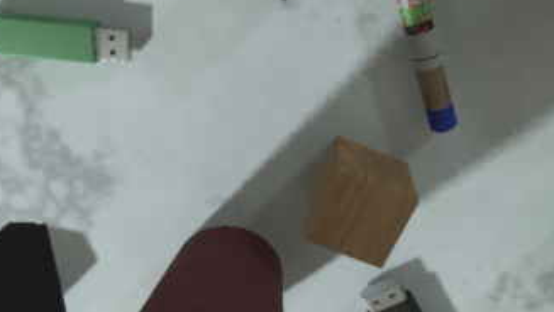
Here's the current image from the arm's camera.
Query: Give an estimate of the distance between the pen at (414, 5) and the spot at pixel (104, 238). Report lengths in m.
Result: Estimated: 0.164 meters.
Query: What's the depth to the pen at (414, 5)? Report lengths in m.
Result: About 0.178 meters.
Query: Checking: how far is the plug at (55, 38) from my camera right now? Report lengths in m.
Result: About 0.198 meters from the camera.
Query: what depth is the cube at (360, 202) at
Report lengths in m.
Result: 0.189 meters.
Query: Distance of the spot at pixel (199, 105) from the lens? Report lengths in m.
Result: It's about 0.213 meters away.
Query: What's the additional depth of the spot at pixel (72, 309) compared with the spot at pixel (446, 44)? Report lengths in m.
Result: 0.070 meters behind.
Query: Is the spot at pixel (190, 302) nearer to the camera than the spot at pixel (104, 238), or the other way round?
Result: The spot at pixel (190, 302) is closer to the camera.
